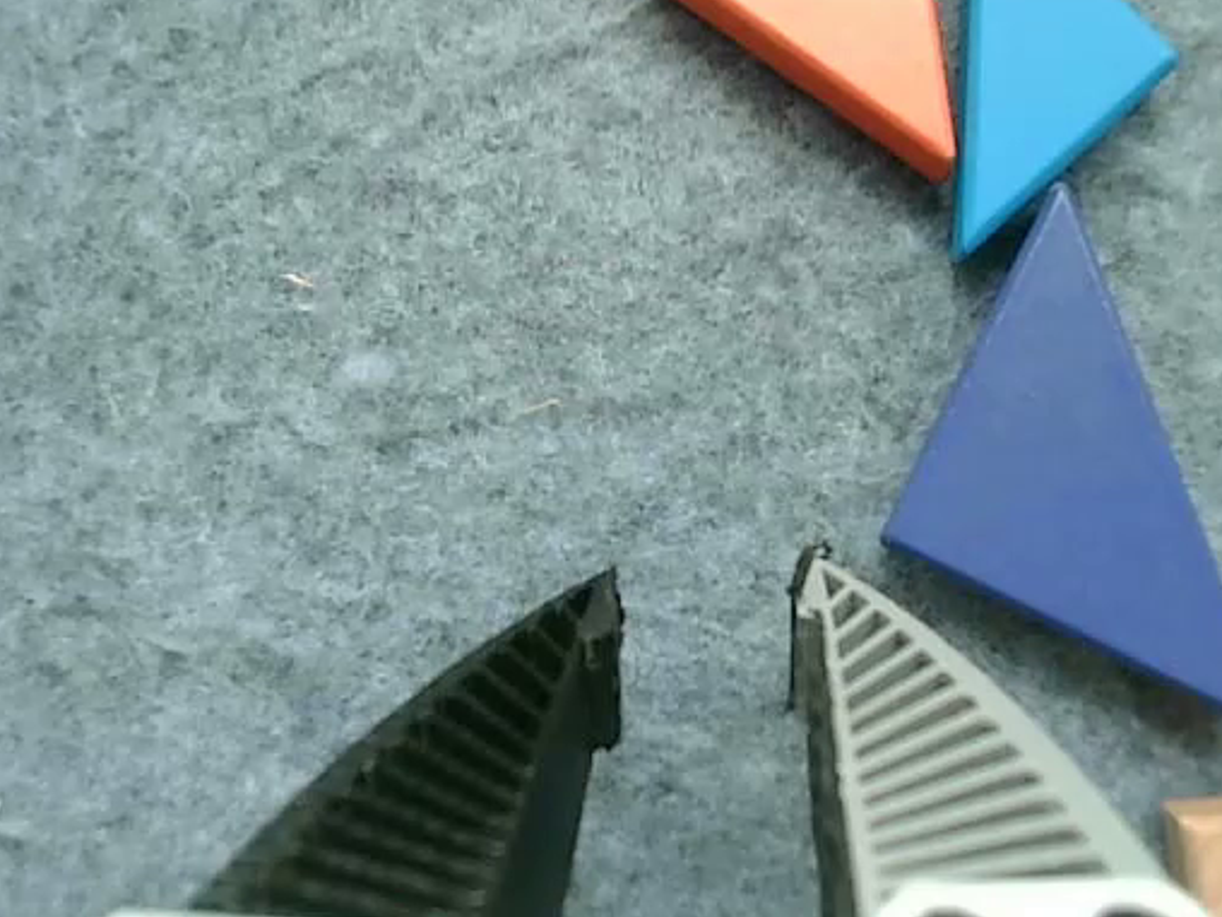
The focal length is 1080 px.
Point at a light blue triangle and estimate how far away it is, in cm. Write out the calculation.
Pixel: (1059, 58)
Edges: (963, 63), (1168, 72)
Apparent size = sqrt((1168 - 963)**2 + (72 - 63)**2) = 205 px
Physical size ~ 2.3 cm
Depth = focal length * physical size / apparent size = 1080 * 2.3 / 205 = 12.1 cm
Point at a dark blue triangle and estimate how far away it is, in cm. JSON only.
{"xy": [1045, 494], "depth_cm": 12.4}
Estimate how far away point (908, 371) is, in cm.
13.8
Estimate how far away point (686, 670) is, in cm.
13.8
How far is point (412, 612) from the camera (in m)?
0.143
